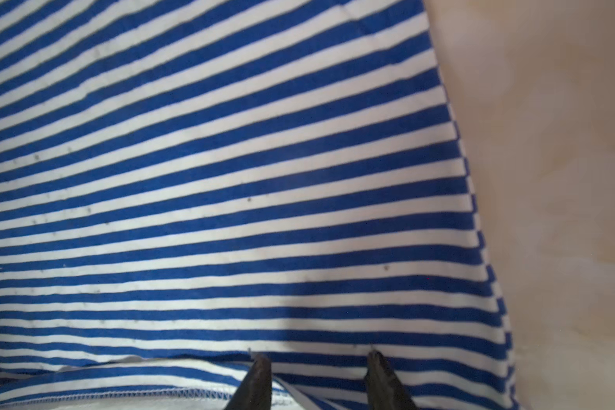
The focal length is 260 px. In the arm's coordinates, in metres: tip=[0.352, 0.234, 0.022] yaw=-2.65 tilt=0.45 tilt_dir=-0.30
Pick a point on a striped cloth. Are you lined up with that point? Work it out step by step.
Striped cloth: at (215, 199)
Going straight down, the gripper lands at: (323, 353)
Error right in the picture: about -0.043 m
Error up in the picture: about 0.056 m
Picture right, in the arm's axes = (cos(yaw), sin(yaw)) = (cos(-2.65), sin(-2.65)) = (-0.882, -0.472)
Picture up, in the arm's axes = (-sin(yaw), cos(yaw)) = (0.472, -0.882)
Move = error right * picture right + error up * picture up = -0.043 * (-0.882, -0.472) + 0.056 * (0.472, -0.882) = (0.064, -0.029) m
Goal = tip + move = (0.352, 0.234) + (0.064, -0.029) = (0.416, 0.205) m
Length of the move = sqrt(0.064^2 + (-0.029)^2) = 0.070 m
Lined up (within 0.02 m)? 0.070 >= 0.02, so no
